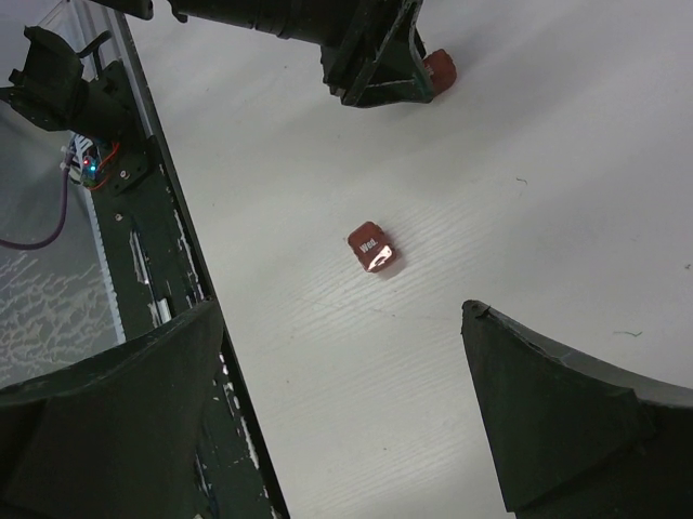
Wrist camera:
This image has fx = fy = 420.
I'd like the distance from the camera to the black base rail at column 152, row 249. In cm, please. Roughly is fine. 48 cm
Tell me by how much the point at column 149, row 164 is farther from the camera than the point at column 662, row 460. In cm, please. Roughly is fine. 45 cm
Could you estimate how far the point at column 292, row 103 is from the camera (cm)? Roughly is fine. 45 cm
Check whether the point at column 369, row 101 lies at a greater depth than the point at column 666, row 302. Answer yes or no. yes
